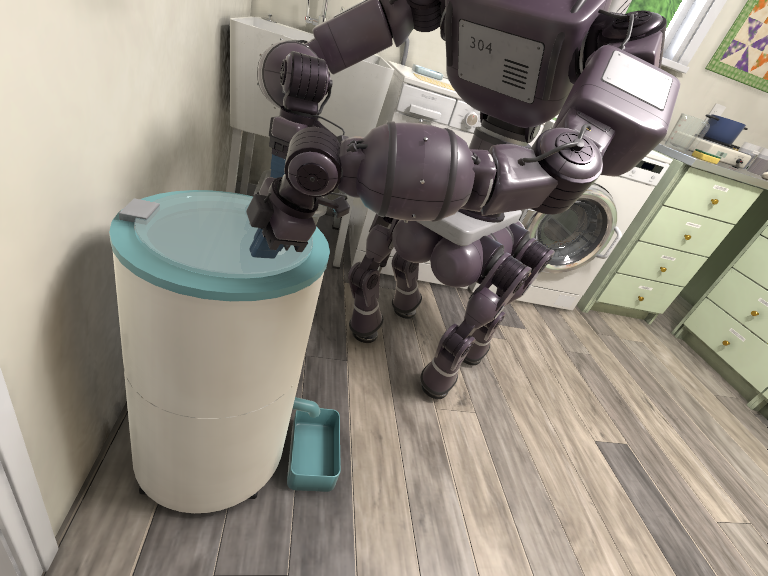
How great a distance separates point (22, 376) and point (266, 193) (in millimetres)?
448

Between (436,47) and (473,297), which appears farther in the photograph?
(436,47)

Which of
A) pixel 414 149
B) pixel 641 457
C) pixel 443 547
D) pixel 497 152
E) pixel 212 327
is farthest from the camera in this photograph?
pixel 641 457

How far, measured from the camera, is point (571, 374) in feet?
5.591

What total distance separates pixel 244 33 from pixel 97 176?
2.866 feet

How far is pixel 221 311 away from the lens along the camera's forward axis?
57.7 centimetres

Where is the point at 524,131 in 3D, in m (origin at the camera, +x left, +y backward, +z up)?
(-0.372, -1.068, 0.415)

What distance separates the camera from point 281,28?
1.705 meters

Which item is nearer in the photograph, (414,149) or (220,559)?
(414,149)

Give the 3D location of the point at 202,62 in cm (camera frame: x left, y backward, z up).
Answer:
(53.9, -119.6, 66.9)

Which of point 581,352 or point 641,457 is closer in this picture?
point 641,457

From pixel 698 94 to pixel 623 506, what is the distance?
218.8cm

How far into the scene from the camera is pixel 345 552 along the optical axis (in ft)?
2.953

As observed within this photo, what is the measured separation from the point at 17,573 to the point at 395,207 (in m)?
0.858

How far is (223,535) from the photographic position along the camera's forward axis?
862 mm

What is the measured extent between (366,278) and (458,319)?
2.228ft

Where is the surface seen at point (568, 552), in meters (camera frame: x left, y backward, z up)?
(-0.479, -1.045, -0.686)

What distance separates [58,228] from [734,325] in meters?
2.616

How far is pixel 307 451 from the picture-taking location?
1.073 metres

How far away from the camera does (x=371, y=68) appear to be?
1399 millimetres

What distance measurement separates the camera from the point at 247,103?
1432 mm

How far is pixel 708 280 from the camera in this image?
2.690m

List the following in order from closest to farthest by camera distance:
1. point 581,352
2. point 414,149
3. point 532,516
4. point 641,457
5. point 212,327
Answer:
point 414,149
point 212,327
point 532,516
point 641,457
point 581,352
